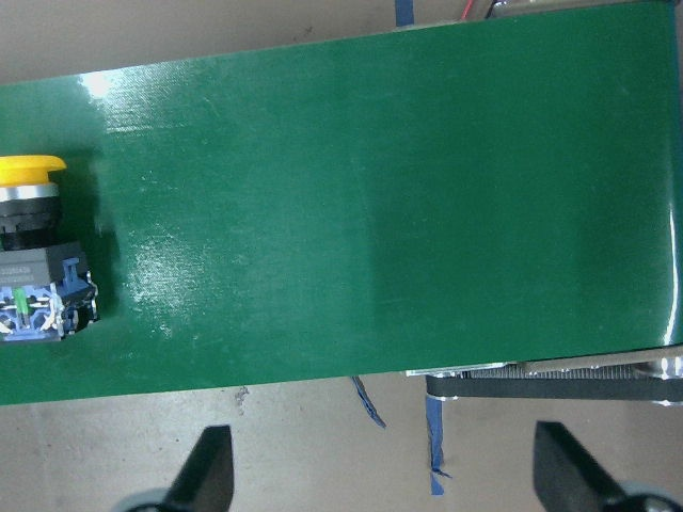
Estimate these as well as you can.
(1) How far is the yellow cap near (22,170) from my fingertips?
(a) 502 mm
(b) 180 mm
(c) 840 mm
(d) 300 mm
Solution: (b) 180 mm
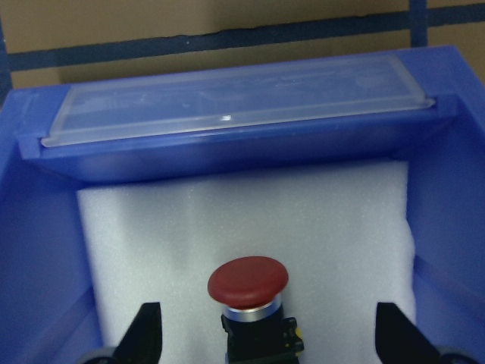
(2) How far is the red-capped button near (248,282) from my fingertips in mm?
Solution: 17 mm.
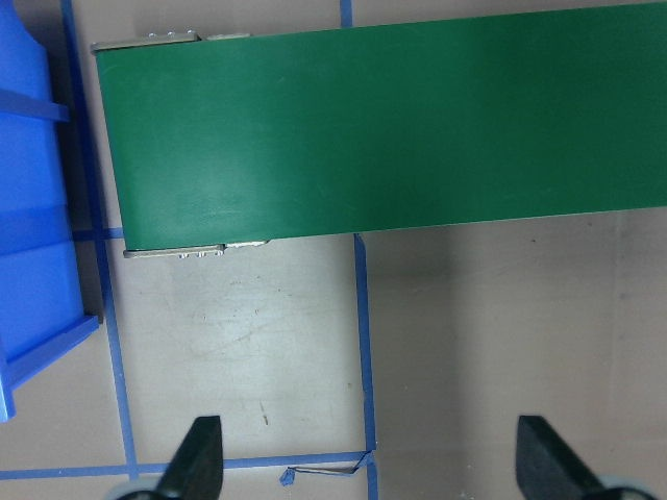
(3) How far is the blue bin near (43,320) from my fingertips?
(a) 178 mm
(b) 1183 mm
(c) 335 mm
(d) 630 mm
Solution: (c) 335 mm
